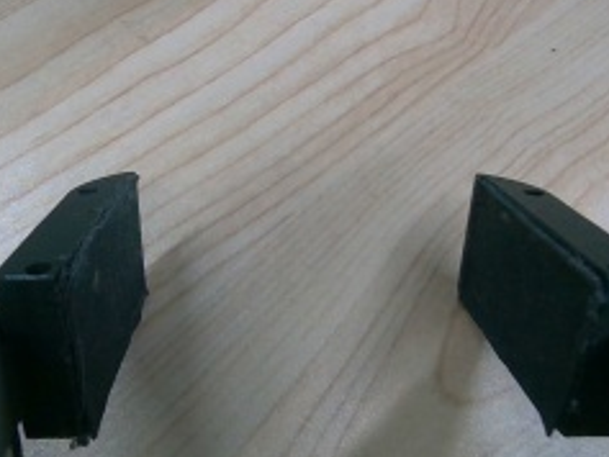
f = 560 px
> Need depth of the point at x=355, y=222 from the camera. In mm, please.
115
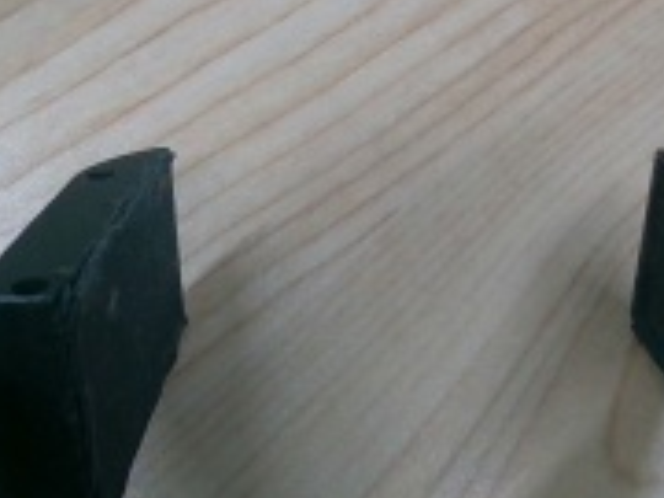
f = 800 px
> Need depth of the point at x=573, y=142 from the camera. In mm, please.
119
